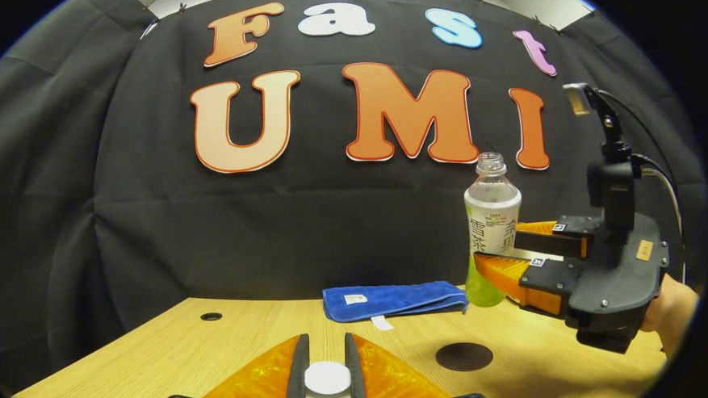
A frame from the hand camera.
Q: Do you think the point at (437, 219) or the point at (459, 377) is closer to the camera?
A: The point at (459, 377).
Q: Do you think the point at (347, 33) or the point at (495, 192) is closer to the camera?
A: The point at (495, 192).
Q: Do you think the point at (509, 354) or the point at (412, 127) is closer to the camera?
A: The point at (509, 354).
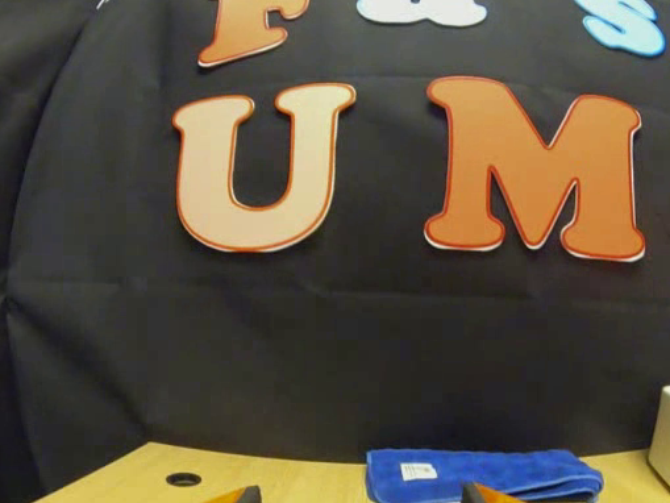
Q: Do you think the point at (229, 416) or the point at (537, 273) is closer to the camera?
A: The point at (537, 273).
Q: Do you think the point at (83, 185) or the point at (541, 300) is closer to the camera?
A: The point at (541, 300).
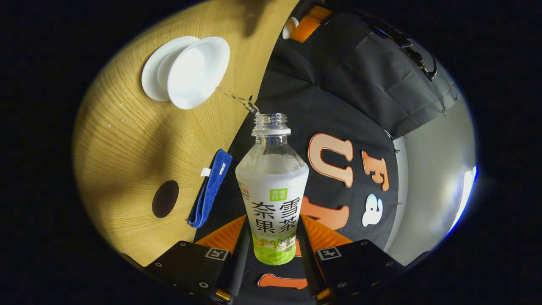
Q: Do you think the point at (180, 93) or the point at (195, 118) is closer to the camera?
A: The point at (180, 93).
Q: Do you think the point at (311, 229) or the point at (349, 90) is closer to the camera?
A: The point at (311, 229).
